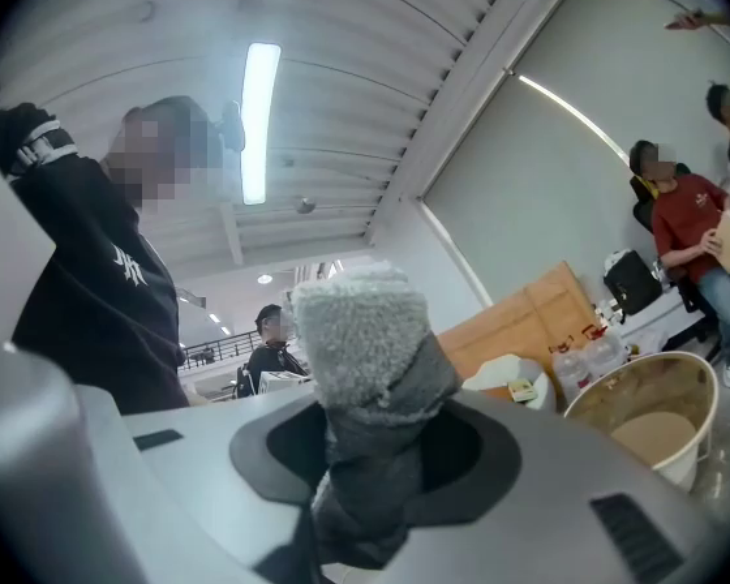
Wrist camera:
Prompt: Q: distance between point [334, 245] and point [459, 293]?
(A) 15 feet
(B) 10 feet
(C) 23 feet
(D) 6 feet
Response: D

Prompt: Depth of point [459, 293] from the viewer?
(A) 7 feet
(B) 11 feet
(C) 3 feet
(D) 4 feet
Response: A

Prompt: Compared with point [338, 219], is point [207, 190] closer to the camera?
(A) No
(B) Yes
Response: B

